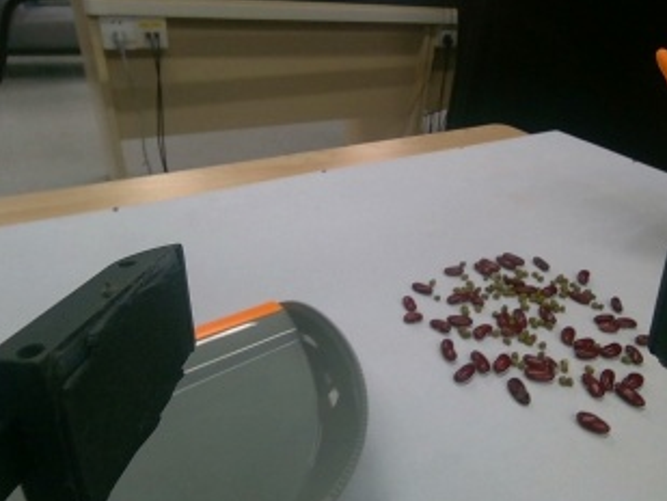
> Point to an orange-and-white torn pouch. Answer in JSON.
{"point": null}
> Compute the depth of point <454, 271> in camera coordinates. I need it in meters. Answer in JSON.
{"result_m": 0.342}
> Next, the distance between the beans at <527, 329> and point <335, 484>. I need it in meters. Answer in JSON.
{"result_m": 0.179}
